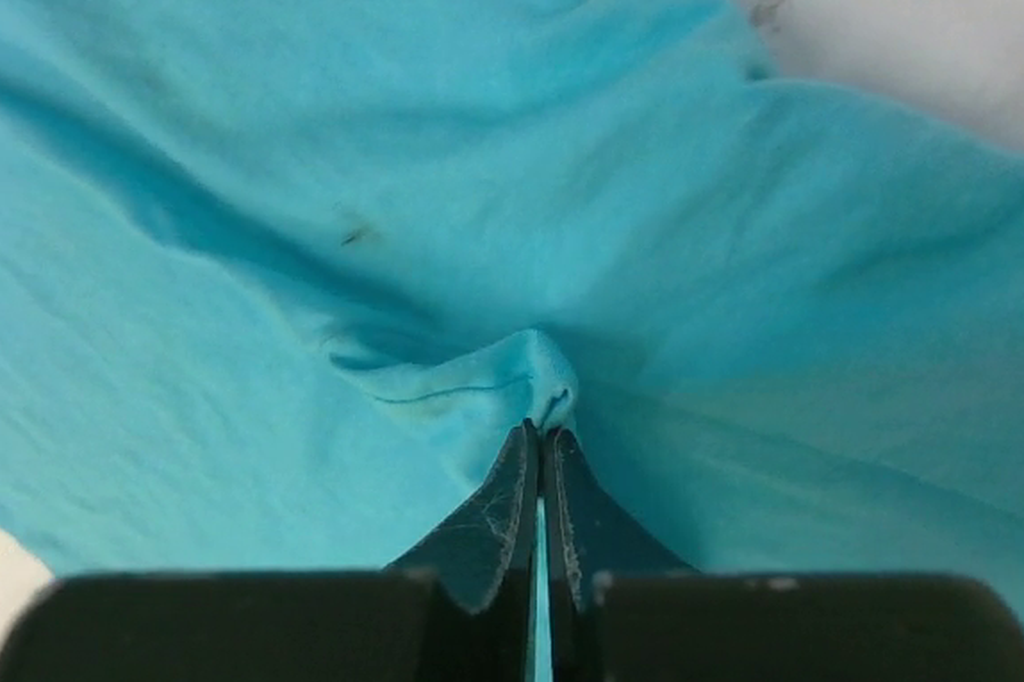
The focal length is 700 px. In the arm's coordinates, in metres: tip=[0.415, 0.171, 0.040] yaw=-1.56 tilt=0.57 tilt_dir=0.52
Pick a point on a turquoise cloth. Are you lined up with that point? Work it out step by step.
Turquoise cloth: pixel (350, 199)
Where the gripper would land: (566, 412)
Offset right in the image ≈ -0.050 m
Offset up in the image ≈ 0.048 m
Image right, in the arm's axes = (cos(yaw), sin(yaw)) = (cos(-1.56), sin(-1.56)) = (0.011, -1.000)
Image up, in the arm's axes = (-sin(yaw), cos(yaw)) = (1.000, 0.011)
Move = offset right × image right + offset up × image up = -0.050 × (0.011, -1.000) + 0.048 × (1.000, 0.011) = (0.047, 0.051) m
New position = tip + move = (0.415, 0.171) + (0.047, 0.051) = (0.462, 0.222) m
Distance to move = √(0.047² + 0.051²) = 0.069 m
Lined up (within 0.02 m)? 0.069 ≥ 0.02, so no
